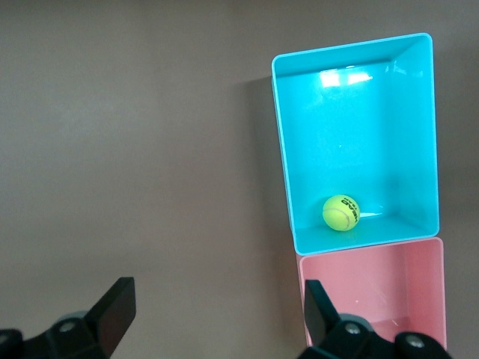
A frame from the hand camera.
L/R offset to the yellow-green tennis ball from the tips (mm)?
right by 192 mm
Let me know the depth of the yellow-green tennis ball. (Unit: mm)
514 mm
